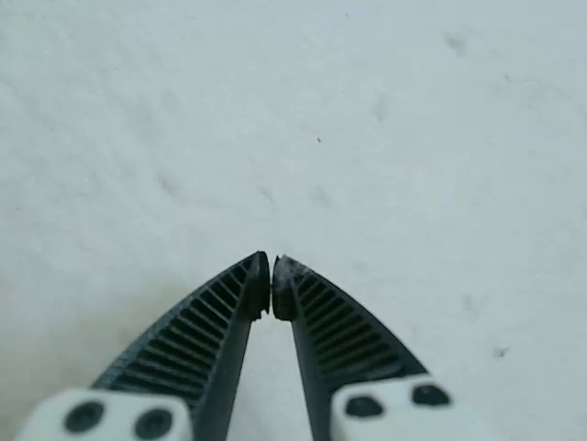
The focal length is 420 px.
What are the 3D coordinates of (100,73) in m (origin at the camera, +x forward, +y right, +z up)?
(0.189, -0.085, 0.063)

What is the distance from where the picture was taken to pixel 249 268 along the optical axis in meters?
0.128

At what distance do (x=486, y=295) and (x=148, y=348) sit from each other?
157mm

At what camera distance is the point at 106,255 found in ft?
0.542

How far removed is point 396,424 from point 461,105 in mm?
192

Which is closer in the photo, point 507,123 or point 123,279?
point 123,279

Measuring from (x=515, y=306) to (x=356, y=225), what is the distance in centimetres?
8.3

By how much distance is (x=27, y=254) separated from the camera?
0.536 feet

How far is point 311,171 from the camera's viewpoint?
19.1 cm

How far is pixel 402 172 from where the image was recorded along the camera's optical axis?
203 mm

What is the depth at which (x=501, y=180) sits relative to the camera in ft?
0.703

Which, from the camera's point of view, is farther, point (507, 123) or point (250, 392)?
point (507, 123)

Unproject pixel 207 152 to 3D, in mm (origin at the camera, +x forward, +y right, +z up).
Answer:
(185, -36, 28)

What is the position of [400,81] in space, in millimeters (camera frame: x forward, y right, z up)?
(216, 58, 69)

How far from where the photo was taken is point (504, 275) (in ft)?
0.647

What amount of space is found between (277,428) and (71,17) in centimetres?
20.2

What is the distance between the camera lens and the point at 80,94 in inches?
7.28

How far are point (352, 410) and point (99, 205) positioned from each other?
0.445ft

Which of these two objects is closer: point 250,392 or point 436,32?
point 250,392

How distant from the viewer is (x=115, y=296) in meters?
0.163

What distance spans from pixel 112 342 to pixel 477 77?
22.3 centimetres
